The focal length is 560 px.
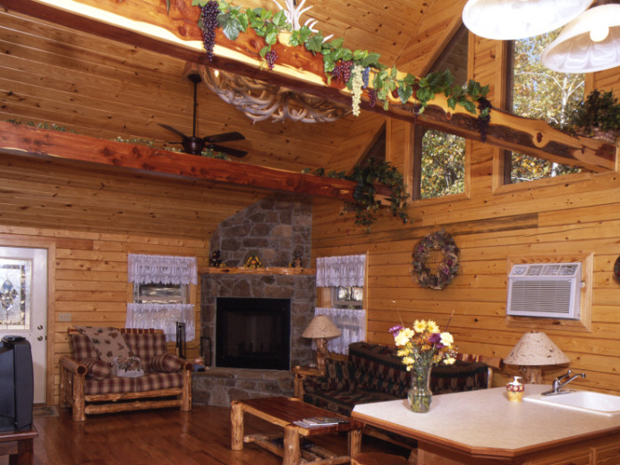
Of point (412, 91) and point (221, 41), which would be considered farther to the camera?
point (412, 91)

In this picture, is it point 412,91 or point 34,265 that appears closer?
point 412,91

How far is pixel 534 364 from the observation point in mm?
4291

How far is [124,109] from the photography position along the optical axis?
574 centimetres

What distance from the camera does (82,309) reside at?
6.97m

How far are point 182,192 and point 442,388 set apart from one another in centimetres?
403

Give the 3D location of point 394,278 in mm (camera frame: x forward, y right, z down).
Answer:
(6354, 965, 525)

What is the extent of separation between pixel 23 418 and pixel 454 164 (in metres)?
4.62

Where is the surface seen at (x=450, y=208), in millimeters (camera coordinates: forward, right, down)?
(5760, 1443, -244)

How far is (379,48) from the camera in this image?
653 cm

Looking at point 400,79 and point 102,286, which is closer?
point 400,79

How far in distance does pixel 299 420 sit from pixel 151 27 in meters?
3.19

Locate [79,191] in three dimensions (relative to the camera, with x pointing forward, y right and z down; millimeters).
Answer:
(6406, -2698, -476)

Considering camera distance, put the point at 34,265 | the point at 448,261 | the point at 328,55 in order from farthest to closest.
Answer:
1. the point at 34,265
2. the point at 448,261
3. the point at 328,55

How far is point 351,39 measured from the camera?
6.21 m

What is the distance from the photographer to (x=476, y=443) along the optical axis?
7.41 feet

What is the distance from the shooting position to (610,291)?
14.3ft

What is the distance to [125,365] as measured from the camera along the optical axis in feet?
21.0

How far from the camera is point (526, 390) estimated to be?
11.7ft

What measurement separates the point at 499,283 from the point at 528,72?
6.50 ft

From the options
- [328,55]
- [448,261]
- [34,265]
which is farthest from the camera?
[34,265]

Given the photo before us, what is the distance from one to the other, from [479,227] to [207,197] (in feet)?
11.7

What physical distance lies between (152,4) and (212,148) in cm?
299
